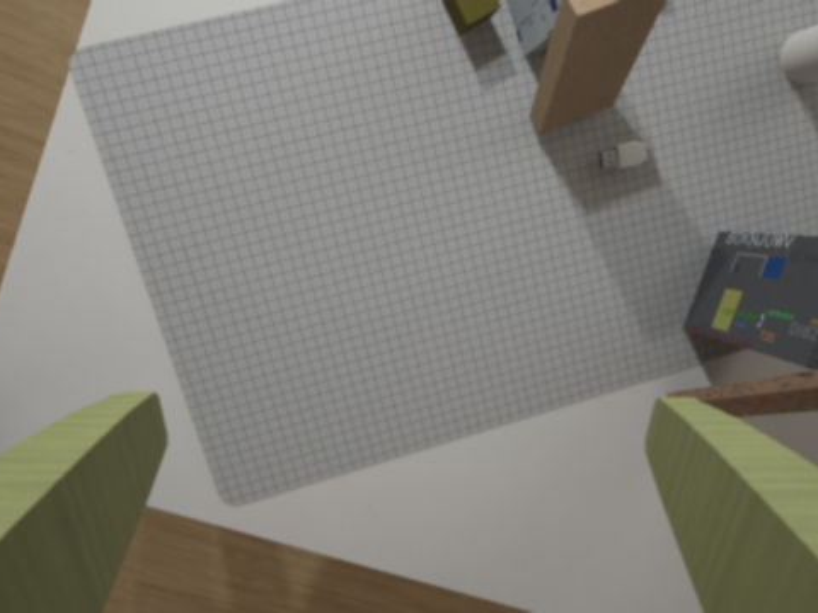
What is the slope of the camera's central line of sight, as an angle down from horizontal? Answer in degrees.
78

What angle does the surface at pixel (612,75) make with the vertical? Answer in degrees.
27

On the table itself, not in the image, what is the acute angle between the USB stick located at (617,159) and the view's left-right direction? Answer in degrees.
12

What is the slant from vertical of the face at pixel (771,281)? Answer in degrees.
0

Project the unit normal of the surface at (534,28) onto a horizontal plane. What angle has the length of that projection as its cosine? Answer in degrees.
0

